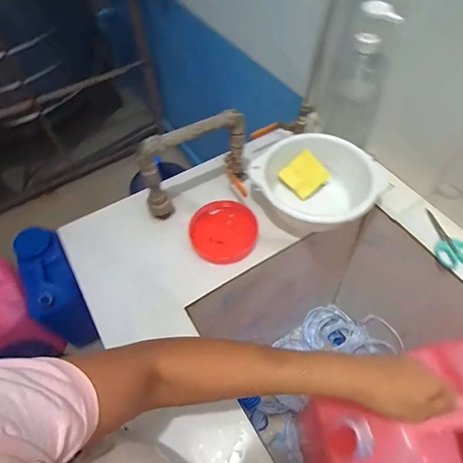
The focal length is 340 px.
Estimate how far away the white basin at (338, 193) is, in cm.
63.1
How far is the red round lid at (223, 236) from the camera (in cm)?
62.3
